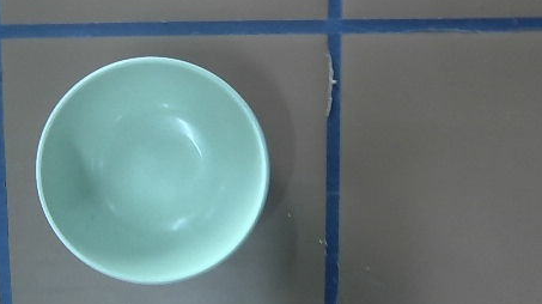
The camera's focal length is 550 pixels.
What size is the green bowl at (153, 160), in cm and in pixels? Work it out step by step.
Physical span ~ 14.3 cm
Edge pixels: (36, 170), (268, 170)
Apparent span = 268 - 36 = 232 px
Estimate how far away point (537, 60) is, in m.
0.390
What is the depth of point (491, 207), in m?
0.400
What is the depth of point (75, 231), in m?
0.355
